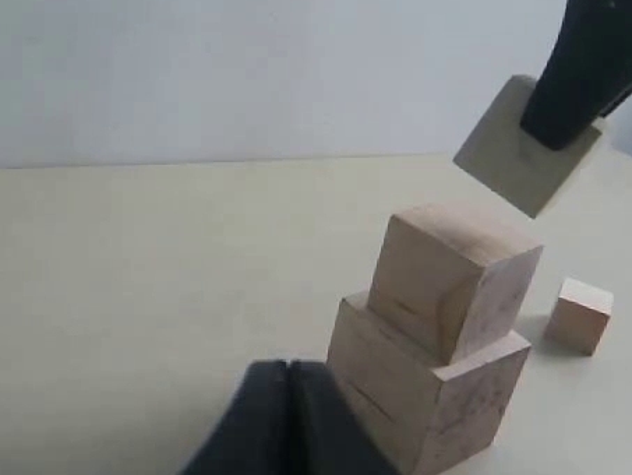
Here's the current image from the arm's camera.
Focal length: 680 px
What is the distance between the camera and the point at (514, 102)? about 31.9 centimetres
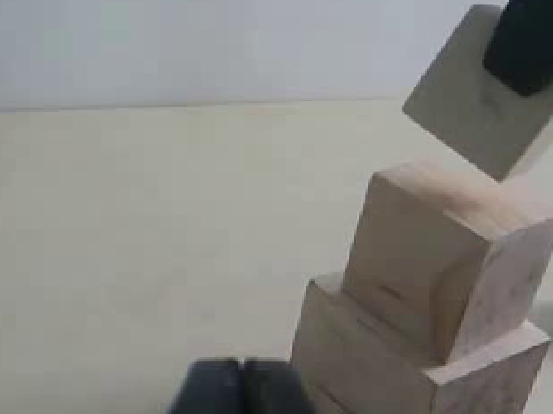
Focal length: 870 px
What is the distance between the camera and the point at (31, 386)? about 42.3 centimetres
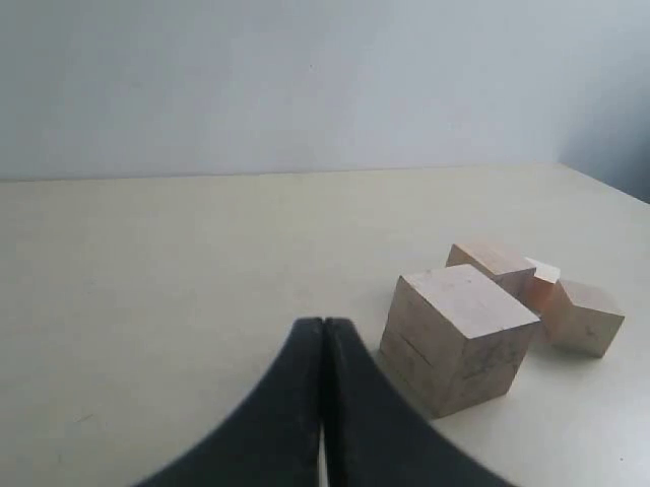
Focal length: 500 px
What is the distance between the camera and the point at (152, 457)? about 31.7 centimetres
